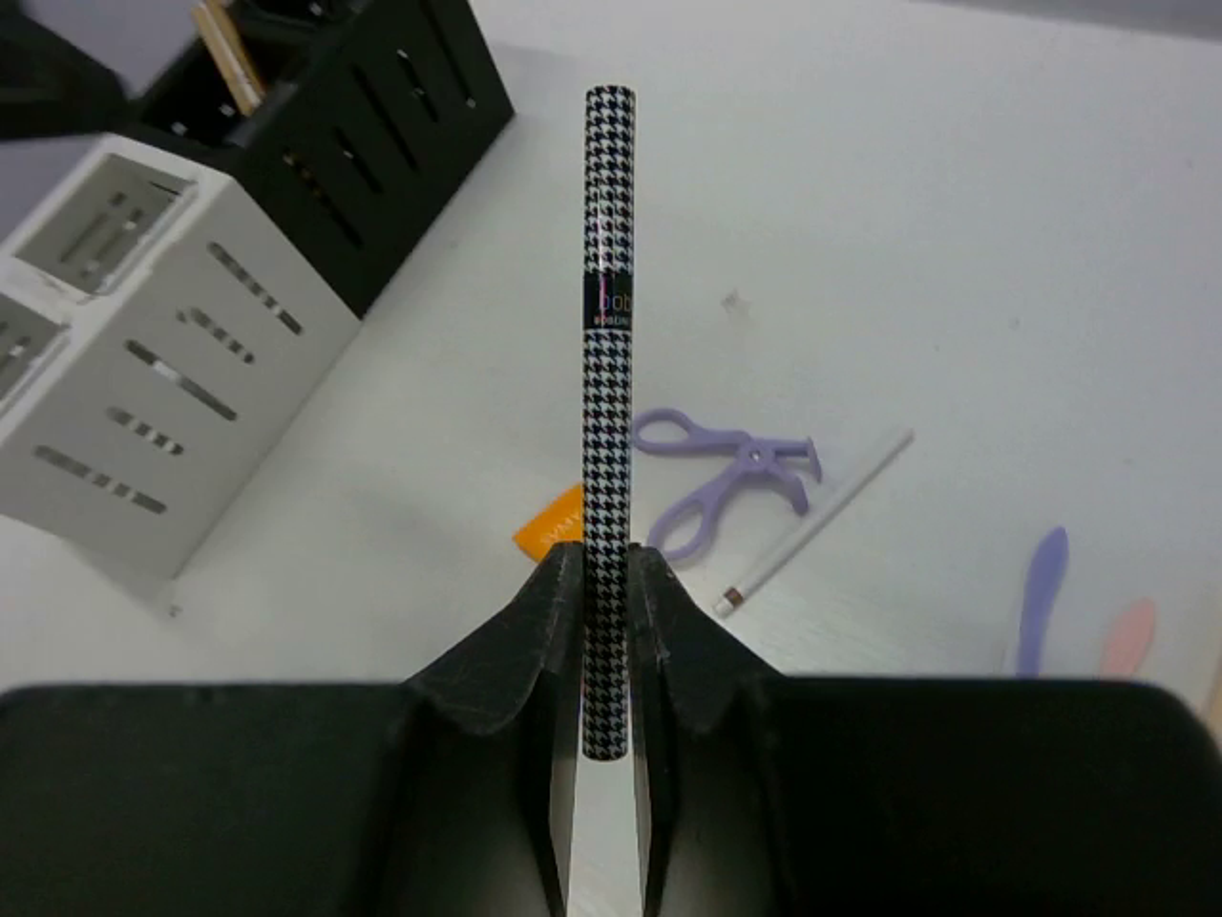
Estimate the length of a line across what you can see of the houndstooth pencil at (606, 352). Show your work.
Actual size ≈ 13.0 cm
Opposite edges: (602, 759), (610, 87)
Size in pixels = √((610 - 602)² + (759 - 87)²) = 672 px
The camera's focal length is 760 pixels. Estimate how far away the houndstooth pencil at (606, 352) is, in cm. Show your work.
Distance from the camera = focal length × actual size / size in pixels = 760 × 13.0 / 672 = 14.7 cm
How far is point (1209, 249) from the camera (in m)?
0.360
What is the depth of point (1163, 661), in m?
0.291
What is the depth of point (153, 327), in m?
0.361
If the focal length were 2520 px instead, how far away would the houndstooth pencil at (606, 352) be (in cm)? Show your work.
Distance from the camera = focal length × actual size / size in pixels = 2520 × 13.0 / 672 = 48.8 cm
